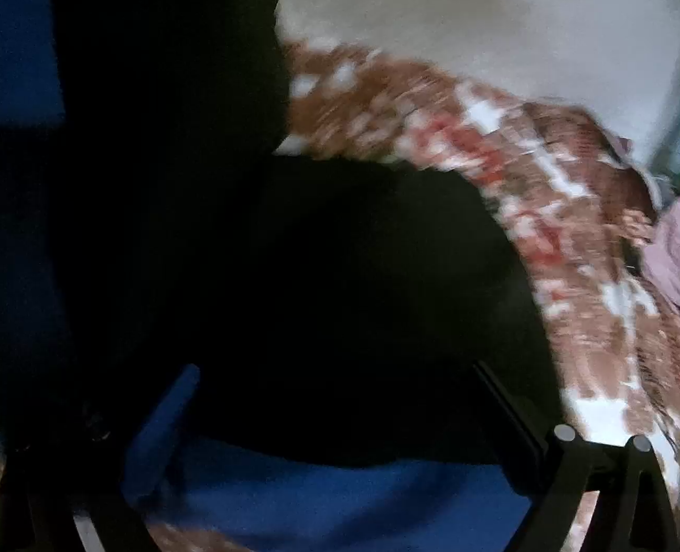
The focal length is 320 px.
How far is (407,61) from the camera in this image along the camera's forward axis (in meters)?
0.483

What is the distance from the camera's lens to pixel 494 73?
53.8 cm

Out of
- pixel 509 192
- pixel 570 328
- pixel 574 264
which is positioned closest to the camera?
pixel 570 328

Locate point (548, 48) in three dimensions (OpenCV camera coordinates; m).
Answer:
(0.463, -0.500, 0.466)

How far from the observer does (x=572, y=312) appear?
30.1 cm

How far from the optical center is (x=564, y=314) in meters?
0.295

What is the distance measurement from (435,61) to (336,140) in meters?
0.346

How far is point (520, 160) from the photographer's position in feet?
1.590

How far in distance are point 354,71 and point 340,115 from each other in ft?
0.417

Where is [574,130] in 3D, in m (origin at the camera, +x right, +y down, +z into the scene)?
(0.544, -0.334, 0.545)

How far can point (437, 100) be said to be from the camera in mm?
496

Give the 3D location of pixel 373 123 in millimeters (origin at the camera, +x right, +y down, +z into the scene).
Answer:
(51, -229, 447)

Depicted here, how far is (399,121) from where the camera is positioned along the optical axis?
0.459 metres

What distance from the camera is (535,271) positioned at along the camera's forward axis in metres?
0.329

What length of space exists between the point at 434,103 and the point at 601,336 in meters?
0.452

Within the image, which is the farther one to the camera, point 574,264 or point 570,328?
point 574,264

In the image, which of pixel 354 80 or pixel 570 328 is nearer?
pixel 570 328

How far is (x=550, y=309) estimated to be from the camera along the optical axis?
0.296 meters

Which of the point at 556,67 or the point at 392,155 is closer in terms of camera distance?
the point at 392,155

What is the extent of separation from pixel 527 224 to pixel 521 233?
33 millimetres

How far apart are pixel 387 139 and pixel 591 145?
55.5 cm

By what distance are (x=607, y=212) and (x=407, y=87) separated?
1.551 ft

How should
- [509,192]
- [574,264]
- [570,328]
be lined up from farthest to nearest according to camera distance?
[509,192]
[574,264]
[570,328]
